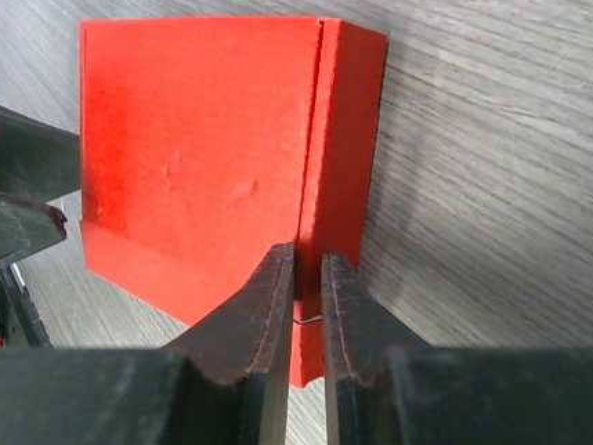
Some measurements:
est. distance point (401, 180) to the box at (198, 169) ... 0.06 m
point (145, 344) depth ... 0.28 m
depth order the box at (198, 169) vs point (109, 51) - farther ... Point (109, 51)
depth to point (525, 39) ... 0.12 m
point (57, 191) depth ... 0.28 m
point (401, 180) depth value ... 0.15 m
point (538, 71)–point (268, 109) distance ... 0.07 m
